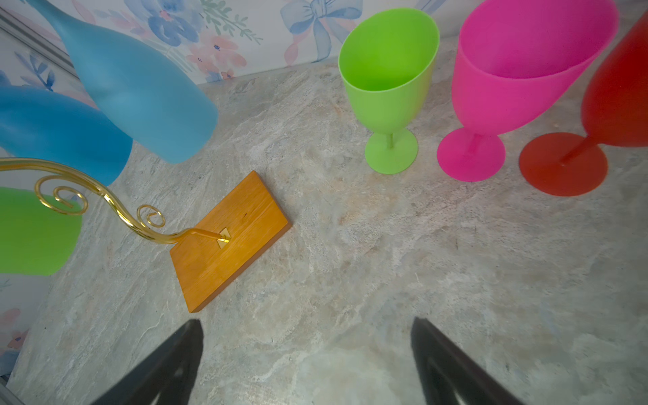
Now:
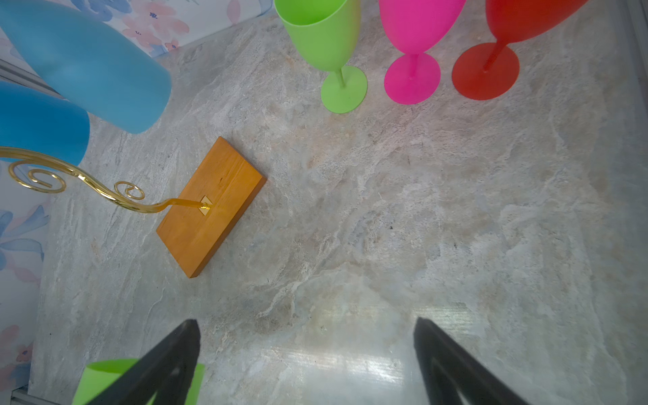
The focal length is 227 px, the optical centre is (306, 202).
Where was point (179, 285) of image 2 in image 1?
[178, 316]
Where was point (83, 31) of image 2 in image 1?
[143, 63]
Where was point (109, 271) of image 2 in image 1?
[115, 279]
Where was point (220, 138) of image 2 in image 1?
[253, 171]
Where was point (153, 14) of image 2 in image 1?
[216, 46]
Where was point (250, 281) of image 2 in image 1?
[252, 335]
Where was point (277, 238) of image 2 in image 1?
[291, 293]
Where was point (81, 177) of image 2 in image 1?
[107, 198]
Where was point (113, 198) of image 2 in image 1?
[132, 225]
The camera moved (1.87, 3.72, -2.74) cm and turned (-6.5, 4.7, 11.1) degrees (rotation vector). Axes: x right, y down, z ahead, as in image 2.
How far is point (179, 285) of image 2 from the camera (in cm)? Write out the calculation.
In image 1: (178, 316)
Lens distortion: small, but non-square pixels can throw off triangulation
Depth by eye: about 42.5 cm
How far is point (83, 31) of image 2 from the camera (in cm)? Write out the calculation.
In image 1: (143, 63)
Lens distortion: small, but non-square pixels can throw off triangulation
Depth by eye: about 19.2 cm
